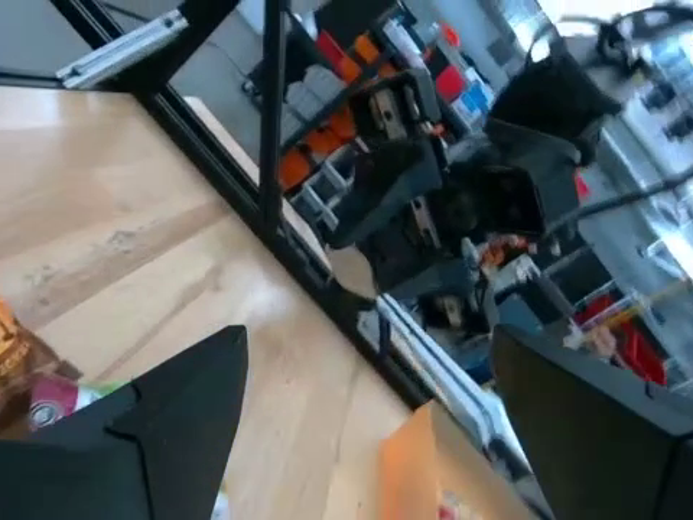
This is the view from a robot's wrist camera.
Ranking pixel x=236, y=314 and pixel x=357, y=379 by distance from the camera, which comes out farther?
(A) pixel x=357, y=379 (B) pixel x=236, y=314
A
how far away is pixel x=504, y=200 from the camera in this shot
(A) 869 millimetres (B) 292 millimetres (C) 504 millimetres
B
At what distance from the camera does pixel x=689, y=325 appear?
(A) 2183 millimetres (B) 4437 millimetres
B
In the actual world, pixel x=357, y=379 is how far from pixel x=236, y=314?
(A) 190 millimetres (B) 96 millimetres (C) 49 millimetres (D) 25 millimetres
A
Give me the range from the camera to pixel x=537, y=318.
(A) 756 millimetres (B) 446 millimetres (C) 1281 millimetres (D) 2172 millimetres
D
